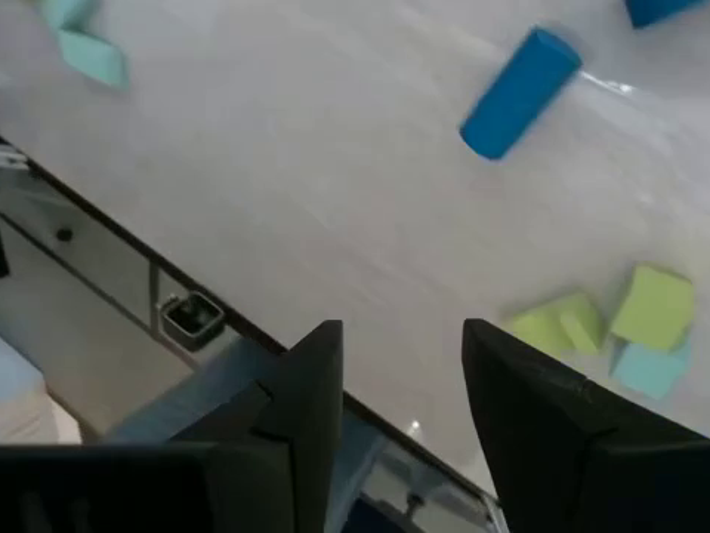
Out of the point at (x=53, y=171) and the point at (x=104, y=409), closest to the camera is the point at (x=53, y=171).
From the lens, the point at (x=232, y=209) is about forty-two centimetres away.
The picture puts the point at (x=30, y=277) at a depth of three hundred eleven centimetres.
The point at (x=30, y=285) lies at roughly three hundred sixteen centimetres from the camera.
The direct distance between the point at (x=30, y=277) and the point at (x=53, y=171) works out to three hundred six centimetres.
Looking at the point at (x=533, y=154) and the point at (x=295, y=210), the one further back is the point at (x=295, y=210).
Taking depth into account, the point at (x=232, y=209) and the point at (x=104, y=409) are three hundred sixty-two centimetres apart.
